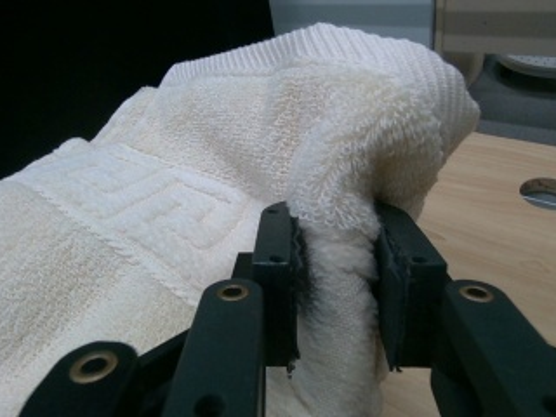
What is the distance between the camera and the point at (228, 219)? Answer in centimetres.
12.6 centimetres
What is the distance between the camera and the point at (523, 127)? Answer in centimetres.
137.3 centimetres
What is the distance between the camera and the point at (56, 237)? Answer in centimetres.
11.6 centimetres
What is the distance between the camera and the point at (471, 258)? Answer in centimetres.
31.5 centimetres
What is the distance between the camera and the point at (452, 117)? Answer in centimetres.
9.5 centimetres
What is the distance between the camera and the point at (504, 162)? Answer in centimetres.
39.8 centimetres
